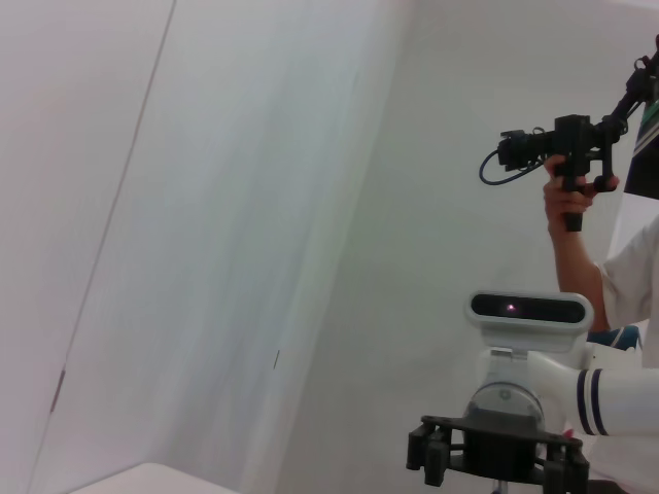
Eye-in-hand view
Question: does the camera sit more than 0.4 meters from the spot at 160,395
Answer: Yes

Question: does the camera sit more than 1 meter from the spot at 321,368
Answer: Yes

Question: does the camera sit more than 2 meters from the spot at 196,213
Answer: No

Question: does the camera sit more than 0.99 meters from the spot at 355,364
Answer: Yes

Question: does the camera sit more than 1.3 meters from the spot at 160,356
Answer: No

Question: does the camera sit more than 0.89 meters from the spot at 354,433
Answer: Yes

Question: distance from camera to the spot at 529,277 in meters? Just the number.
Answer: 1.7

